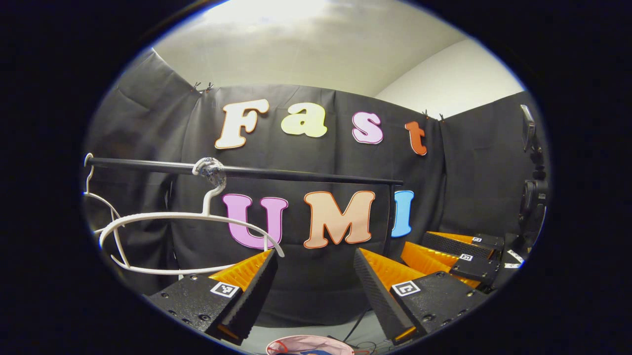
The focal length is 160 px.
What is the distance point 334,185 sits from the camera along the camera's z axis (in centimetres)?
72.6

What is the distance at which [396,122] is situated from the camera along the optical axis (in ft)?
2.774

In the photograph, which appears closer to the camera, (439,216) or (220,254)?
(220,254)

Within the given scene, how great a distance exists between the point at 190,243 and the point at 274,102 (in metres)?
0.979

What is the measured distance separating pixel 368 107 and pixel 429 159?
54.4cm

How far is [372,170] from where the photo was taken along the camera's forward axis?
762 millimetres

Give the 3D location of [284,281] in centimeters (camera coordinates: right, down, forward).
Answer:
(-16.1, 60.1, 64.7)

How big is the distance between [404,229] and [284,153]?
76.6cm

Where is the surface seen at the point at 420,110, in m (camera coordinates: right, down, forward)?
(0.988, -0.747, 1.109)

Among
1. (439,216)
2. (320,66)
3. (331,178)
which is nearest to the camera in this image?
(331,178)

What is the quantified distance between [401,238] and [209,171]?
906mm

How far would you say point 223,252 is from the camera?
23.91 inches

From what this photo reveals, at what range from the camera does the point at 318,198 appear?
0.697m

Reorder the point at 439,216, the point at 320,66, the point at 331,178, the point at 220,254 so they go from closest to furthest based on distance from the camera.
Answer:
the point at 331,178, the point at 220,254, the point at 439,216, the point at 320,66

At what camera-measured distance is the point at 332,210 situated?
699 mm

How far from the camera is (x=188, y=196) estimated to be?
1.971 feet

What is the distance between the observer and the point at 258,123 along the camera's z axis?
0.703 metres

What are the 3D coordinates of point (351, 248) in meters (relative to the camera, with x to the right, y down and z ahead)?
(0.176, 0.386, 0.702)

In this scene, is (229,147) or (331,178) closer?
(331,178)

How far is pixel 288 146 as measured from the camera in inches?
27.99

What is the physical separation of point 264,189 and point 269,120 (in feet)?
1.276

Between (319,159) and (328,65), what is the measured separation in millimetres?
1404
